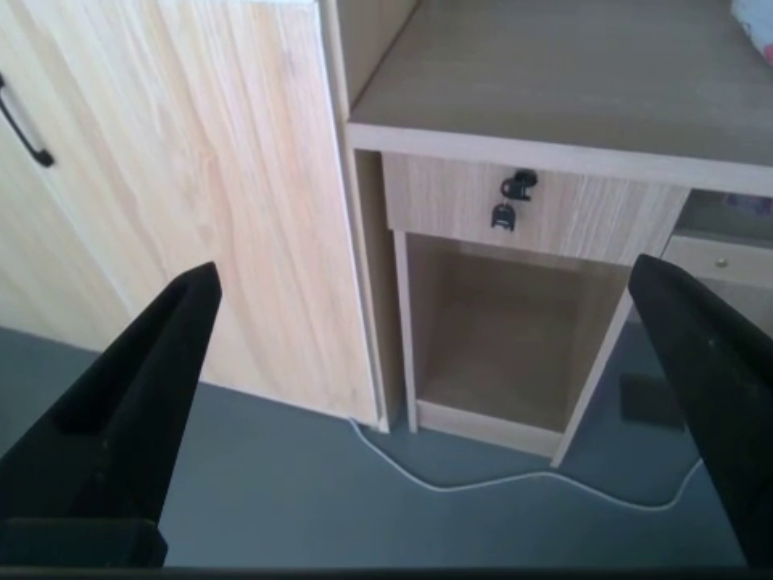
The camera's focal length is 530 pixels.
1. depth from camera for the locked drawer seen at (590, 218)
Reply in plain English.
The distance from the camera to the locked drawer seen at (590, 218) is 53.4 cm.
